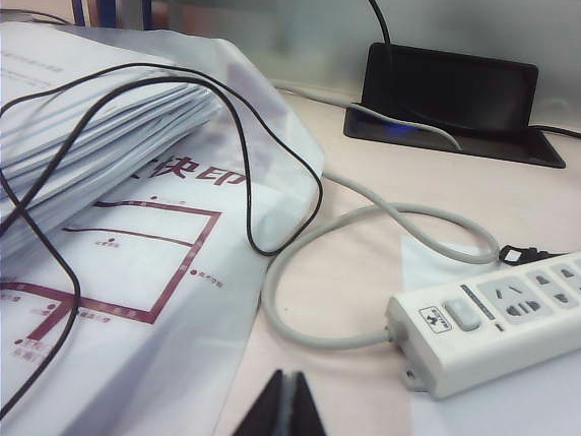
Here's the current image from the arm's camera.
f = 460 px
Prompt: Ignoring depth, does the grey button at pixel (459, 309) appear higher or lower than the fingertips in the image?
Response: higher

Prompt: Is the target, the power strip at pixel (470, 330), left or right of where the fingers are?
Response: right

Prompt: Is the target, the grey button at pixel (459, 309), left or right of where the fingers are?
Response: right

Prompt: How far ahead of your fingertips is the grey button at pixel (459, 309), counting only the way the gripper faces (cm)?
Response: 14.2 cm

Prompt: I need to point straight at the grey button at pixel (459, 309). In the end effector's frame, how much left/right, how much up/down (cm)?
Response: right: 8.2 cm, then down: 11.2 cm

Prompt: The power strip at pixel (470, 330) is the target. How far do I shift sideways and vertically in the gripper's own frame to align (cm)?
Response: right: 8.6 cm, then down: 11.5 cm

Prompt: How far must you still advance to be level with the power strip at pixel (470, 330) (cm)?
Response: 12.8 cm

